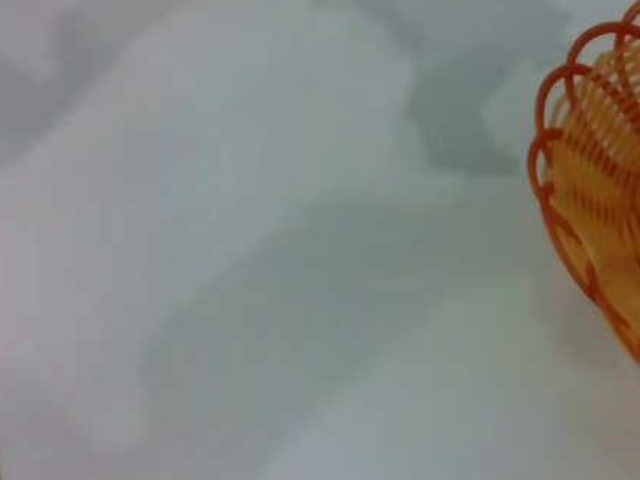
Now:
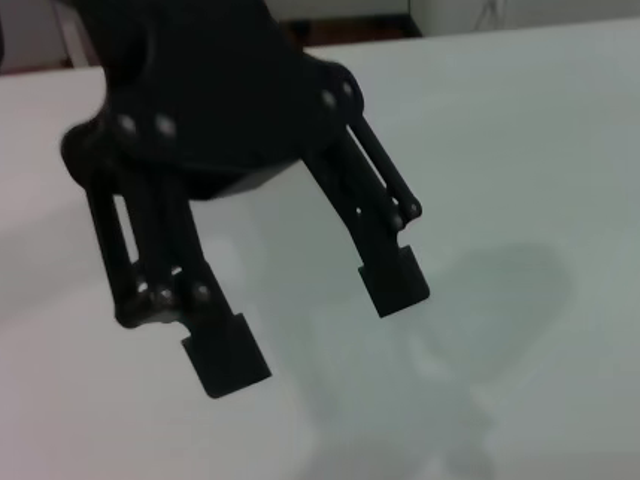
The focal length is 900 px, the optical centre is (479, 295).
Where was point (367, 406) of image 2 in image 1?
[471, 39]
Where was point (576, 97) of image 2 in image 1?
out of view
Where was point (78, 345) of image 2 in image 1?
[200, 56]
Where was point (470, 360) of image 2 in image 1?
out of view
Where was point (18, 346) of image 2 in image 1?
[150, 70]
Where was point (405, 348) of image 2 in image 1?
out of view
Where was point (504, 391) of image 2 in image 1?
out of view
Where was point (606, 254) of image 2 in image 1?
out of view
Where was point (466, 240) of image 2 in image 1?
out of view
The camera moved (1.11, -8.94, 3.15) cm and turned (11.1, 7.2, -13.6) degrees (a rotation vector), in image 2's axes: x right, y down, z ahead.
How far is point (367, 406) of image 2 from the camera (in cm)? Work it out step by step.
Match in image 1: (471, 39)
Lens distortion: small
Corrected for the turn = (471, 39) rotated by (-11.1, -7.2, 13.6) degrees = (399, 209)
Shift in y = 209 - 406 = -197 px
Pixels from centre = 209 - 295 = -86 px
Depth = (focal length × move down - pixels from centre × move ahead) / shift = (900 × (-8.94) - (-86) × 3.15) / (-197) = (-8046 - (-270.9)) / (-197) = -7775.1 / (-197) = 39.5 cm
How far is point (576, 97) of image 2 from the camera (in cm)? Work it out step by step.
Match in image 1: out of view, so can't triangulate
Depth ≈ 61.7 cm
